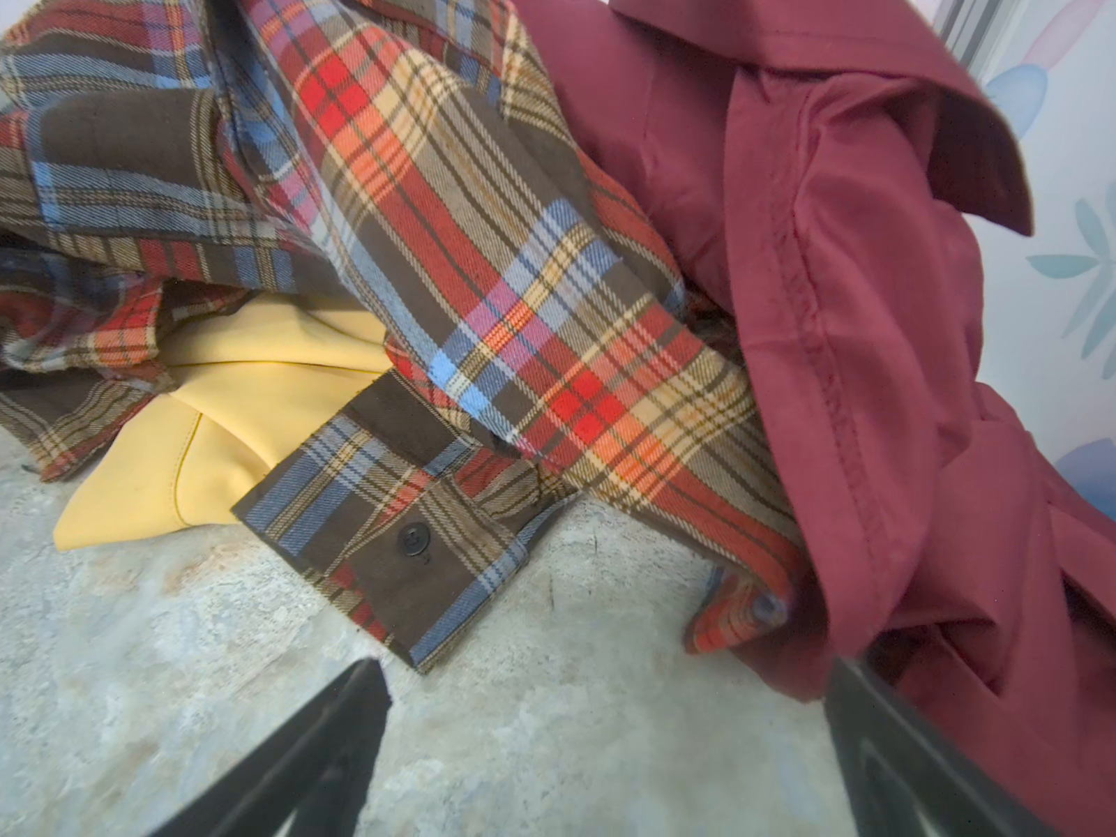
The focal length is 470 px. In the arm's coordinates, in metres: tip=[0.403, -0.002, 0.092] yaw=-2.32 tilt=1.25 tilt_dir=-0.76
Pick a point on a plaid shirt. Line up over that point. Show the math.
Plaid shirt: pixel (216, 149)
Where the gripper would land: (589, 773)
Offset right in the picture ~ -0.147 m
Offset up in the picture ~ 0.162 m
Picture right, in the arm's axes = (cos(yaw), sin(yaw)) = (cos(-2.32), sin(-2.32)) = (-0.681, -0.732)
Picture up, in the arm's axes = (-sin(yaw), cos(yaw)) = (0.732, -0.681)
Move = offset right * picture right + offset up * picture up = -0.147 * (-0.681, -0.732) + 0.162 * (0.732, -0.681) = (0.219, -0.003) m
New position = tip + move = (0.403, -0.002) + (0.219, -0.003) = (0.622, -0.005) m
Distance to move = sqrt(0.219**2 + (-0.003)**2) = 0.219 m
Lined up before the move (within 0.02 m)? 0.219 >= 0.02, so no
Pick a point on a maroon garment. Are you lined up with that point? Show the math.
Maroon garment: pixel (797, 132)
Where the gripper would land: (589, 773)
Offset right in the picture ~ 0.042 m
Offset up in the picture ~ 0.088 m
Picture right, in the arm's axes = (cos(yaw), sin(yaw)) = (cos(-2.32), sin(-2.32)) = (-0.681, -0.732)
Picture up, in the arm's axes = (-sin(yaw), cos(yaw)) = (0.732, -0.681)
Move = offset right * picture right + offset up * picture up = 0.042 * (-0.681, -0.732) + 0.088 * (0.732, -0.681) = (0.036, -0.091) m
New position = tip + move = (0.403, -0.002) + (0.036, -0.091) = (0.439, -0.093) m
Distance to move = sqrt(0.036**2 + (-0.091)**2) = 0.098 m
Lined up (within 0.02 m)? 0.098 >= 0.02, so no
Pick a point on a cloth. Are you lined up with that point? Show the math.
Cloth: pixel (267, 367)
Where the gripper would land: (589, 773)
Offset right in the picture ~ -0.159 m
Offset up in the picture ~ 0.147 m
Picture right, in the arm's axes = (cos(yaw), sin(yaw)) = (cos(-2.32), sin(-2.32)) = (-0.681, -0.732)
Picture up, in the arm's axes = (-sin(yaw), cos(yaw)) = (0.732, -0.681)
Move = offset right * picture right + offset up * picture up = -0.159 * (-0.681, -0.732) + 0.147 * (0.732, -0.681) = (0.216, 0.016) m
New position = tip + move = (0.403, -0.002) + (0.216, 0.016) = (0.619, 0.014) m
Distance to move = sqrt(0.216**2 + 0.016**2) = 0.217 m
Lined up (within 0.02 m)? 0.217 >= 0.02, so no
